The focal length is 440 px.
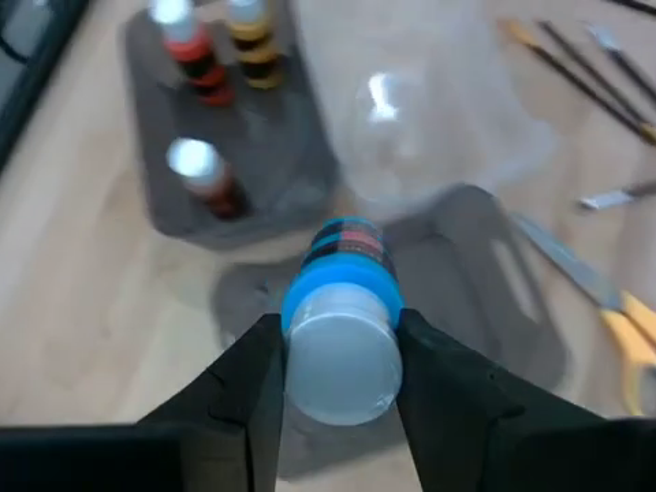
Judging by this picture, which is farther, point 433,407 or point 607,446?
point 433,407

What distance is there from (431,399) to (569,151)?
15.41 inches

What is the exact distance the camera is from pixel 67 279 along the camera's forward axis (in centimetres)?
38.3

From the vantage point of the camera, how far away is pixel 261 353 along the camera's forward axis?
0.081m

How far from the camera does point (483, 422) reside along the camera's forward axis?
0.062m

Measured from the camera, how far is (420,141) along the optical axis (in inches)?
16.02

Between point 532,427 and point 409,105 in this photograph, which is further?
point 409,105

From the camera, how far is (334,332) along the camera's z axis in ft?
0.321

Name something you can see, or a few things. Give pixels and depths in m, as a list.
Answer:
- blue-capped paint bottle [342,321]: 0.097 m

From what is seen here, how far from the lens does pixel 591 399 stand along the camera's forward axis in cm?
35.3

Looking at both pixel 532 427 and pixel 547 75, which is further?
pixel 547 75

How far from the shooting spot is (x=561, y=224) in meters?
0.387

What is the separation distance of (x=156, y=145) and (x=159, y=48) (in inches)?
3.94

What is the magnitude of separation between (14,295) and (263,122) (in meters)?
0.280

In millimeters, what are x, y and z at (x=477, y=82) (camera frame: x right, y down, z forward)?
(136, -150, 419)

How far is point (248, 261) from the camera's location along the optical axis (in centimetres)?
38.5

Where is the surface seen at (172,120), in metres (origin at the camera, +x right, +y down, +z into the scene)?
(-0.149, -0.120, 0.414)

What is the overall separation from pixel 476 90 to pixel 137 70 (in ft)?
0.978
